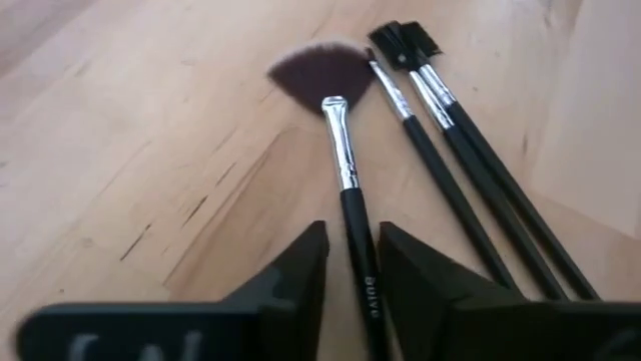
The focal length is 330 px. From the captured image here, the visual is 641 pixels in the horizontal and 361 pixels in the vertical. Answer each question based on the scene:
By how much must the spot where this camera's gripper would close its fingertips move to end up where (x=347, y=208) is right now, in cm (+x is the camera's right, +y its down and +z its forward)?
(-0.4, -1.3, -2.7)

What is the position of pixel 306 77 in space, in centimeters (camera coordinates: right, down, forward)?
(-0.5, -3.1, 9.5)

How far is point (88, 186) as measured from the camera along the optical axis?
0.292ft

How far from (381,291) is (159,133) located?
2.98 inches

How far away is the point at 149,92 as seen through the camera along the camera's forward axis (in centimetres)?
9.9

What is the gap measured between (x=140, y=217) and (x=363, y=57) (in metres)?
0.079

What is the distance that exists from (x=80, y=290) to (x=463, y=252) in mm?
97

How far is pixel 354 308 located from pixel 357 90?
60 millimetres

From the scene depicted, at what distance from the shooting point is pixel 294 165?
0.084m

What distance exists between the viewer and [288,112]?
88 mm

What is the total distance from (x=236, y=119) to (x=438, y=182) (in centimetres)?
6.0

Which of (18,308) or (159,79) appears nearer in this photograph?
(18,308)

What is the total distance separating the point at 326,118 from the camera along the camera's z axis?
0.296ft

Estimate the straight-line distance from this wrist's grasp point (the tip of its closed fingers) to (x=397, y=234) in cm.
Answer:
2.9

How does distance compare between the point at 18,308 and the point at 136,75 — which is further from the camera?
the point at 136,75

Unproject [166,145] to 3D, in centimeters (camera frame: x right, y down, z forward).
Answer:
(-4.5, -1.1, 9.4)

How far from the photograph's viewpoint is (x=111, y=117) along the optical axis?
95 millimetres

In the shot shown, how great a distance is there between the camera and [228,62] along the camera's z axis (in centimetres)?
10.3

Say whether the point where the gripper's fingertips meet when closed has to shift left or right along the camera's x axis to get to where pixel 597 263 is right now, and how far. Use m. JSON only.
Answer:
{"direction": "right", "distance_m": 0.059}

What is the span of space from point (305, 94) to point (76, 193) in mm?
69

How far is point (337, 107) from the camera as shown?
9.2cm

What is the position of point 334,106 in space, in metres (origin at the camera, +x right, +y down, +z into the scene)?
(0.003, -0.022, 0.092)

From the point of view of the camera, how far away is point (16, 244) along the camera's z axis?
0.273ft
